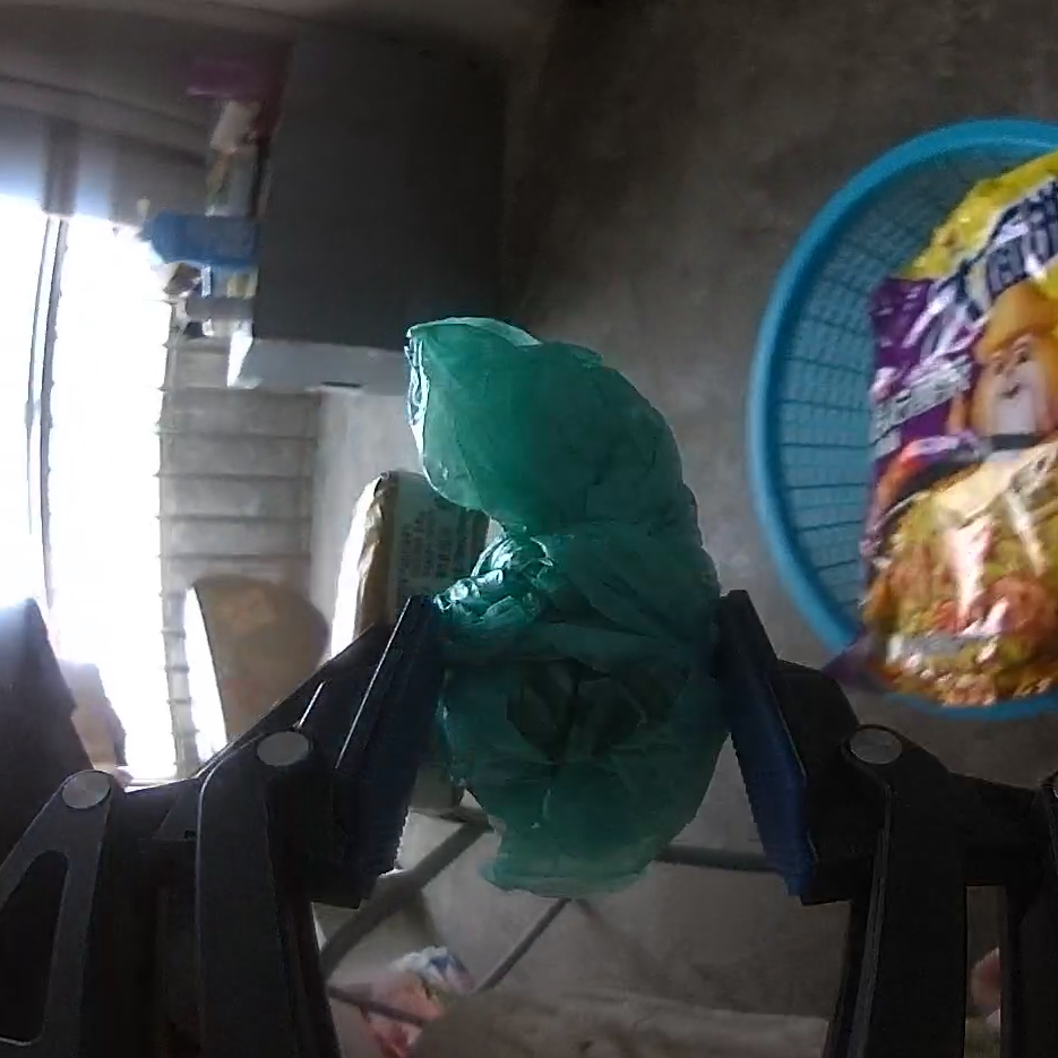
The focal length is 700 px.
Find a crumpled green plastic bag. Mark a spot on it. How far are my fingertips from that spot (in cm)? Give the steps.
Where the fingertips would meet: at (595, 639), depth ≈ 12.9 cm
Crumpled green plastic bag: at (577, 562), depth ≈ 11.2 cm
Ahead = object depth - fingertip depth = 11.2 - 12.9 = -1.7 cm
Right of the fingertips ≈ -0.3 cm
Down from the fingertips ≈ -1.8 cm
Straight-line distance = √(ahead² + right² + down²) = √((-1.7)² + (-0.3)² + (-1.8)²) = 2.5 cm
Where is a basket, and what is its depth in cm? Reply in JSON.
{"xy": [806, 423], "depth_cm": 36.5}
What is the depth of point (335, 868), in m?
0.07
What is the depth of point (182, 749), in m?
2.20
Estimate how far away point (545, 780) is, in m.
0.11
